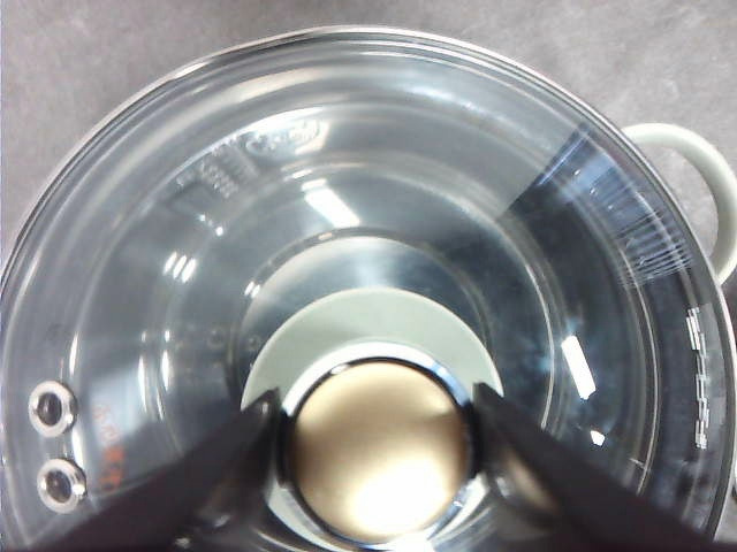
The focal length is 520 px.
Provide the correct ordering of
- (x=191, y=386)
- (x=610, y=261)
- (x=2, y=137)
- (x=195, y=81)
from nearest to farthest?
(x=195, y=81), (x=610, y=261), (x=191, y=386), (x=2, y=137)

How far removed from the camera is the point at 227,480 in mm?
91

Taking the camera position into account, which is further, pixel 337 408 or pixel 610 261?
pixel 610 261

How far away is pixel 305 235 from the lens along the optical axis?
0.252 metres

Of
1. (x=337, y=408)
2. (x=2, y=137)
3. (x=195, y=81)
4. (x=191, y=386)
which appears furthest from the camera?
(x=2, y=137)

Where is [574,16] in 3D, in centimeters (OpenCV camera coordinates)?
(11.6, -15.7, 31.9)

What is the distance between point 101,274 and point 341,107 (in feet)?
0.328

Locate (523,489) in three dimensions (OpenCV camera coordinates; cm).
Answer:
(2.5, 3.8, 9.3)

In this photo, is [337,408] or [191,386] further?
[191,386]

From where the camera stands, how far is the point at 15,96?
30.4cm

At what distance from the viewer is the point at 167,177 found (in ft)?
0.589

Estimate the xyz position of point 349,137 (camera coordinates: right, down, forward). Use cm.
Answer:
(-1.3, -5.2, 19.7)

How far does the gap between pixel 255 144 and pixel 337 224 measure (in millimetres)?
67

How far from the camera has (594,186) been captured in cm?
18.7

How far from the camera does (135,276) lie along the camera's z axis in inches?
7.50

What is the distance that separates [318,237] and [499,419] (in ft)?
0.538

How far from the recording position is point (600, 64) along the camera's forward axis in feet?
1.046

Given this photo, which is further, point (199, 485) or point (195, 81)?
point (195, 81)

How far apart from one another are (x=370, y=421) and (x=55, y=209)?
12.4 centimetres

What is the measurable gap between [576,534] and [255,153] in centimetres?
16.1

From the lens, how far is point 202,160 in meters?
0.182

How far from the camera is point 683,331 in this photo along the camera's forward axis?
182mm

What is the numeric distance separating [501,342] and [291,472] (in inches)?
6.40
